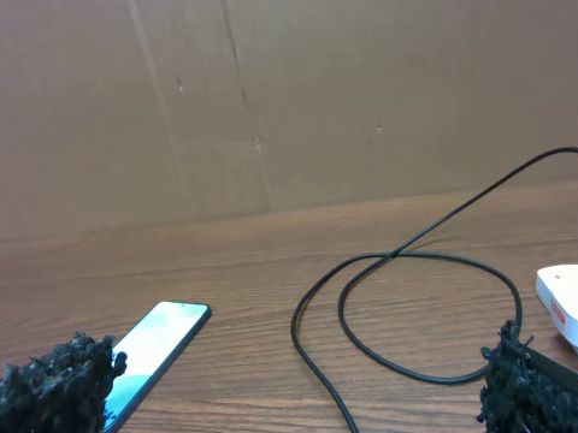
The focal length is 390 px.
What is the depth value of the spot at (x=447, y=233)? 49.6 cm.
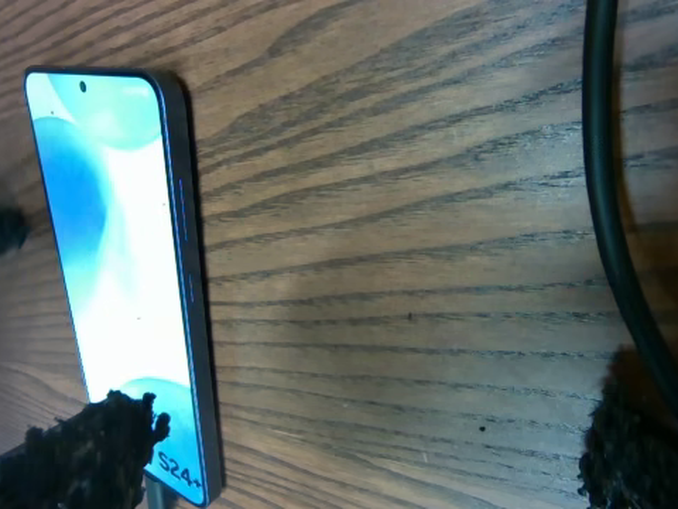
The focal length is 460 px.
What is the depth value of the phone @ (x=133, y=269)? 15.9 cm.
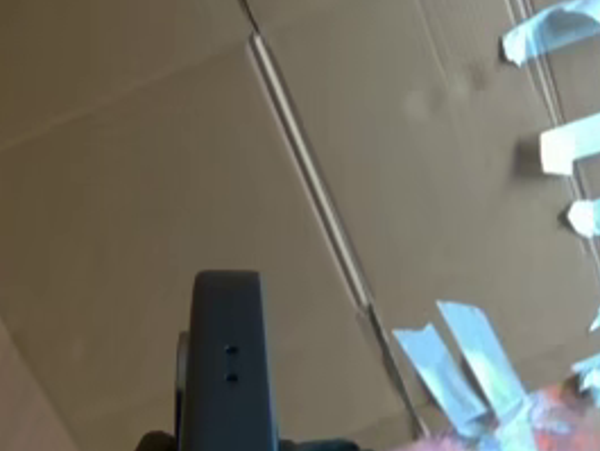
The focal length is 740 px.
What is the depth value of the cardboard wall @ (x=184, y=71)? 84.6 cm.
